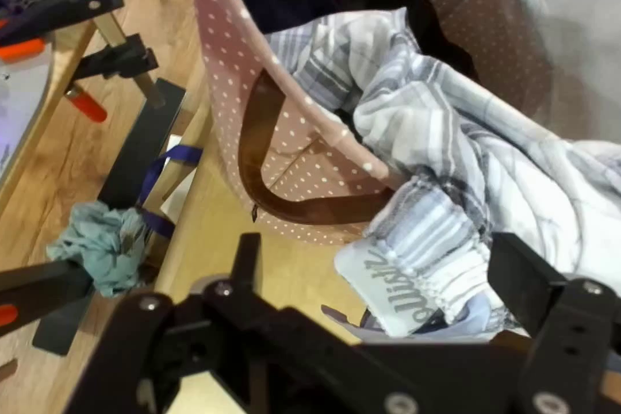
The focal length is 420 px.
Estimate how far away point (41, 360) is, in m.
1.01
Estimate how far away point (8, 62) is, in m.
0.34
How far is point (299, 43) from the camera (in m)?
0.33
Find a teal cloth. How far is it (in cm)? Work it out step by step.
Position in the image: (101, 242)
Edge pixels: (88, 273), (129, 208)
Span in pixels = sqrt((129 - 88)^2 + (273 - 208)^2) = 77 px
Actual span: about 15.8 cm
Depth = focal length * actual span / span in pixels = 420 * 15.8 / 77 = 86.2 cm
